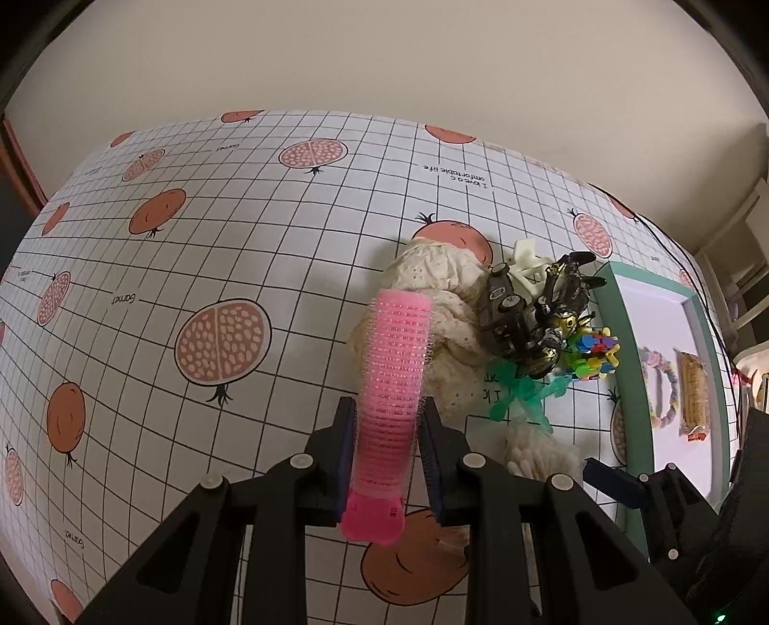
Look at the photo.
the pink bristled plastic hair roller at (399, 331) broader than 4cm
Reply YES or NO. NO
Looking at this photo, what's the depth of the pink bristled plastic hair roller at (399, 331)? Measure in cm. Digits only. 10.5
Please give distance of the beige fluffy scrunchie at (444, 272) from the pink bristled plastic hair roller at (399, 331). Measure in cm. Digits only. 8.0
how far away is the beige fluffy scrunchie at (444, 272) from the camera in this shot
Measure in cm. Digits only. 17.0
